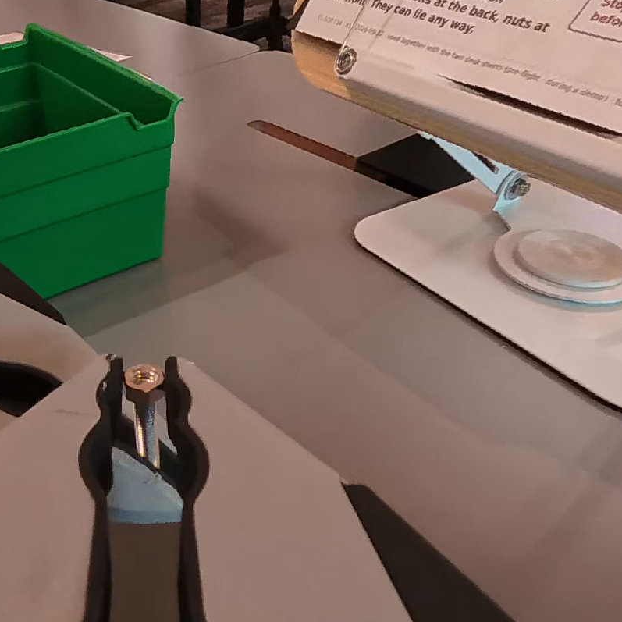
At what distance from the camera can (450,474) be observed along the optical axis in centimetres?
30.1

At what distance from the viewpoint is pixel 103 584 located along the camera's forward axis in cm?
6.9

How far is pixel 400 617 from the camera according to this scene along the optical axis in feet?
0.24

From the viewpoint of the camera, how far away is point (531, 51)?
325 millimetres

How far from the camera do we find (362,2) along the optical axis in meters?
0.38

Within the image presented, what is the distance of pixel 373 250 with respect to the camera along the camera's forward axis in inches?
17.76

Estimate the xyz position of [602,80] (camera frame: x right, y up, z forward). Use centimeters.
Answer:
(10.6, 8.4, 30.7)

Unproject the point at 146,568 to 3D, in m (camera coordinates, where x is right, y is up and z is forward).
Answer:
(-0.066, -0.106, 0.234)

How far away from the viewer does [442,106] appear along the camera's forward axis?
0.33 m

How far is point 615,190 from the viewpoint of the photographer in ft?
0.99

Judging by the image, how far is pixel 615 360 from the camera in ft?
1.24
